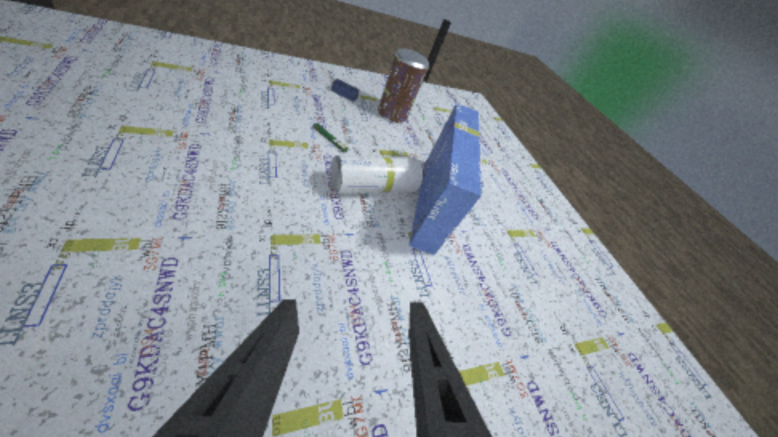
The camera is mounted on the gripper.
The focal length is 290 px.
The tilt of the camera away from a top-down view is 44 degrees.
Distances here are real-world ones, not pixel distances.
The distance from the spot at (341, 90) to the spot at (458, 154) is 0.349 m.
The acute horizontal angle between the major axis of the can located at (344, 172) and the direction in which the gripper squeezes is 18 degrees.
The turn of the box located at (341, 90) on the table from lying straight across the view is 22 degrees.
